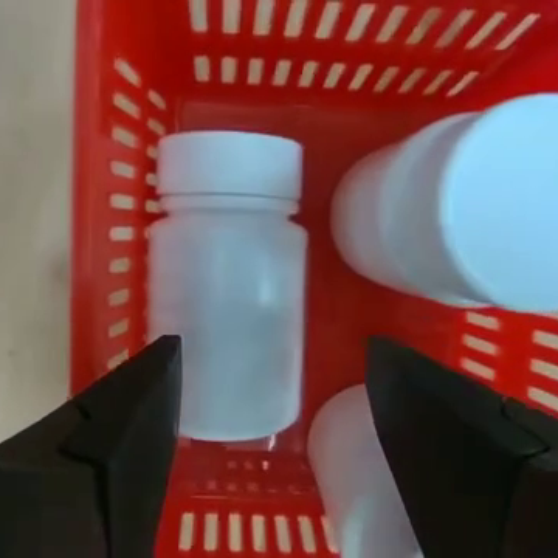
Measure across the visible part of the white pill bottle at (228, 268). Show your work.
Physical size ~ 7.1 cm
Endpoints: (228, 132), (228, 440)
Apparent size = 440 - 132 = 308 px
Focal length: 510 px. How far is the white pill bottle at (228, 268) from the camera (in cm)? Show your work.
Depth = focal length * physical size / apparent size = 510 * 7.1 / 308 = 11.8 cm
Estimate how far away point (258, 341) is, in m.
0.118
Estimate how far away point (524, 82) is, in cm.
12.1
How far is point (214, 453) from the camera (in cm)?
15.6
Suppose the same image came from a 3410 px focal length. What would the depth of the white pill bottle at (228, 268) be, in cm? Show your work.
Depth = focal length * physical size / apparent size = 3410 * 7.1 / 308 = 78.6 cm
